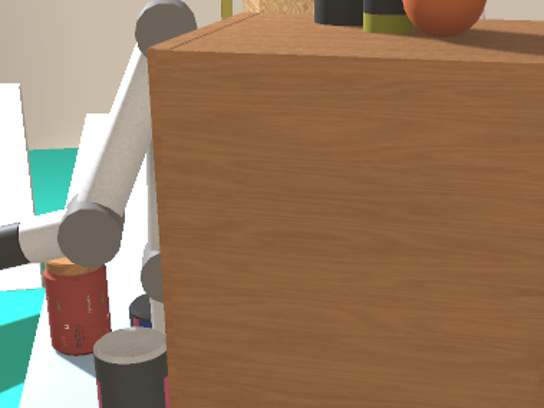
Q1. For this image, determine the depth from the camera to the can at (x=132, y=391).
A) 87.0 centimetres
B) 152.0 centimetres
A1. A

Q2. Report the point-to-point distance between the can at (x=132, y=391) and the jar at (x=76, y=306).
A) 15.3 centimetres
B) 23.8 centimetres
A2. B

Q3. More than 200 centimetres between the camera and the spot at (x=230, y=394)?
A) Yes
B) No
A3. B

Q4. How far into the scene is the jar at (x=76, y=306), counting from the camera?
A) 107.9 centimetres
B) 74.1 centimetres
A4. A

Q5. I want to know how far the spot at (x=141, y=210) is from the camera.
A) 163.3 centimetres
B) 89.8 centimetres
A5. A

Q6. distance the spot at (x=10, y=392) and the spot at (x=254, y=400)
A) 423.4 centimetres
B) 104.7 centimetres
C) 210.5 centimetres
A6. C

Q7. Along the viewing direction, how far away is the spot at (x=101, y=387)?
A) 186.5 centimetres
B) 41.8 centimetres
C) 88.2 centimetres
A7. C

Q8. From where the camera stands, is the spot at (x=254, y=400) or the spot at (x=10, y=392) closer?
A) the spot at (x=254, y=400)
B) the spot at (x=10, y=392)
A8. A

